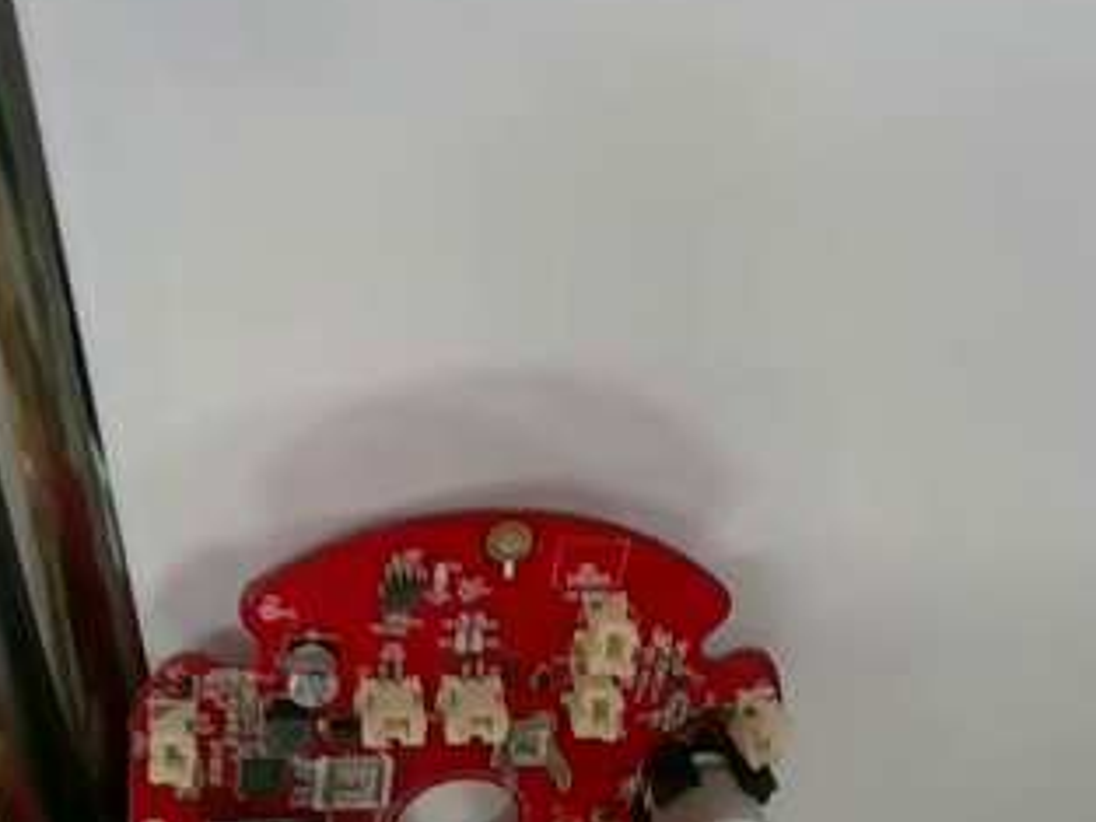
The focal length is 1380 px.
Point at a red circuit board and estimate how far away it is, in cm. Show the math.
Position in the image: (477, 627)
Edges: (134, 750), (656, 750)
Span in pixels = 656 - 134 = 522 px
Physical span ≈ 7.2 cm
Depth = focal length · physical span / span in pixels = 1380 · 7.2 / 522 = 19.0 cm
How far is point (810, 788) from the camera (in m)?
0.222
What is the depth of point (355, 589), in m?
0.172
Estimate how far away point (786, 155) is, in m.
0.179
